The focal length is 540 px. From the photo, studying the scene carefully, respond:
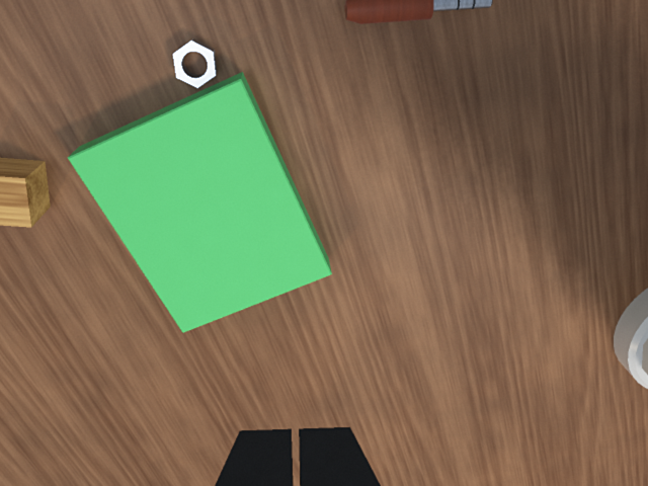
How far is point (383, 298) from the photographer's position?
0.347 m

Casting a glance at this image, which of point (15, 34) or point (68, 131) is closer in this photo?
point (15, 34)

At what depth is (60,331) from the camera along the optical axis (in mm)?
337

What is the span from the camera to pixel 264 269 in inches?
12.04

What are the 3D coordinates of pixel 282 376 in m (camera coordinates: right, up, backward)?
(-0.028, -0.091, -0.369)

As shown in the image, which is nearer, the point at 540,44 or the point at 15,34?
the point at 15,34

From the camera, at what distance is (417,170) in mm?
310

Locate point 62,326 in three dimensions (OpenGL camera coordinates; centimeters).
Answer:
(-16.6, -5.3, -33.5)

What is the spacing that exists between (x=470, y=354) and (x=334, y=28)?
9.13 inches

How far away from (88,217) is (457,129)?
0.214 metres

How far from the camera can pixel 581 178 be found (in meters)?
0.322

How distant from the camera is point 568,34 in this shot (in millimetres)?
283

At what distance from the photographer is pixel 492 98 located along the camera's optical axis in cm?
29.5

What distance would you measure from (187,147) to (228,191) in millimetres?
31

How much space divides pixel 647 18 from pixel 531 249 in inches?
5.40

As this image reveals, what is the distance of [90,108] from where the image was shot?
0.908 feet

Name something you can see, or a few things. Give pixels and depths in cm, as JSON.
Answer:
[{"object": "cube", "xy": [9, 191], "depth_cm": 26.5}, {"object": "plug", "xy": [404, 9], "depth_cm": 25.8}, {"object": "box", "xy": [205, 204], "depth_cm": 28.4}, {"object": "nut", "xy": [185, 73], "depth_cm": 26.5}]
